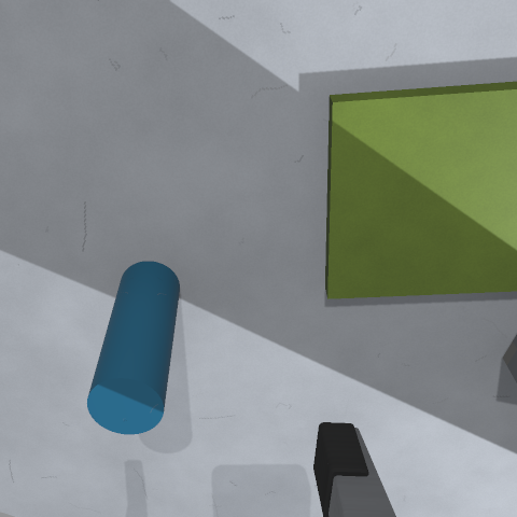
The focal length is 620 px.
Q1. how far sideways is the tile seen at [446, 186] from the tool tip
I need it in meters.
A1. 0.11 m to the right

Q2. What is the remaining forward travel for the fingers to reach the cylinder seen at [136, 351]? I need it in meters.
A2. 0.09 m

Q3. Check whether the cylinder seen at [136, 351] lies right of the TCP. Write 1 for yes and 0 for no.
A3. 0

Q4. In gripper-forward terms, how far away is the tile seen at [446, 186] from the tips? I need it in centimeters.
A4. 13 cm

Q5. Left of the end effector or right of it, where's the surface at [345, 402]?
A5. right

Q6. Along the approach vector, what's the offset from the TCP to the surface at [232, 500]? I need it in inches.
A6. 7 in

